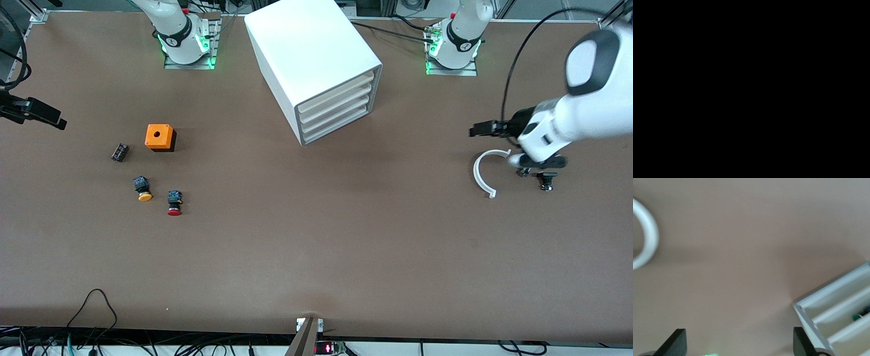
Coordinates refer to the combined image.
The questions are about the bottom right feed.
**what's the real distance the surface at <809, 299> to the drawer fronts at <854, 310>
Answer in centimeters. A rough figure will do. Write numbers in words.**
twelve centimetres

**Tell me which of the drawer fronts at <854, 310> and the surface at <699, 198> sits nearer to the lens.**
the surface at <699, 198>

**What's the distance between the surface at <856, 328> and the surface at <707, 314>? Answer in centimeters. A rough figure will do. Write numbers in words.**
thirty-eight centimetres

